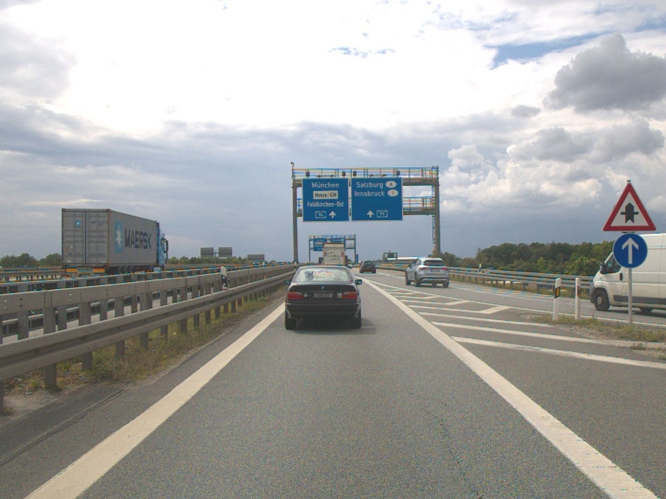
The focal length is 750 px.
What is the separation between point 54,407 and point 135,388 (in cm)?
124

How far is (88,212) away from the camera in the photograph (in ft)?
128

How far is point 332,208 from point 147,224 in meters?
29.8

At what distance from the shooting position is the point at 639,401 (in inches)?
314

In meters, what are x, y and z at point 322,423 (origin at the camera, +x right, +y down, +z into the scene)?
(-0.10, 1.56, 7.07)

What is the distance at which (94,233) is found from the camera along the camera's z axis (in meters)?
38.9

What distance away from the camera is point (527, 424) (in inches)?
275

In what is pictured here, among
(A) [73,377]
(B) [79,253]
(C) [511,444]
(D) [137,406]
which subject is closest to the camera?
(C) [511,444]

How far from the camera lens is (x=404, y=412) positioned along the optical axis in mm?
7643

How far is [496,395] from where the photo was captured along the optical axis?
8.55 m

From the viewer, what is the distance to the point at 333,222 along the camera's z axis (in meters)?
76.3

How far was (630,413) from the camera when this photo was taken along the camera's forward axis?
24.2 feet

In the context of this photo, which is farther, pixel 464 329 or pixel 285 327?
pixel 285 327

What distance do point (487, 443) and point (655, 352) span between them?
739 centimetres

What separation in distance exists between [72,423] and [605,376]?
21.5ft

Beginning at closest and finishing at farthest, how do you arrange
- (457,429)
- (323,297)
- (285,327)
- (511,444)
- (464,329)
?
(511,444)
(457,429)
(323,297)
(464,329)
(285,327)

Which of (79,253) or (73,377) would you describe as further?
(79,253)

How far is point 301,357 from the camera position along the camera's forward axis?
38.9 ft

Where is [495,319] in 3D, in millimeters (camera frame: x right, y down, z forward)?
(4104, 1701, 18872)

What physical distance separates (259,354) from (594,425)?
6.60m

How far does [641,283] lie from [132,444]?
19.5 m

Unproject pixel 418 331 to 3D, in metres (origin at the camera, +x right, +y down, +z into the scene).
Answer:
(1.84, 1.68, 16.06)

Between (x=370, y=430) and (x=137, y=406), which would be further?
(x=137, y=406)
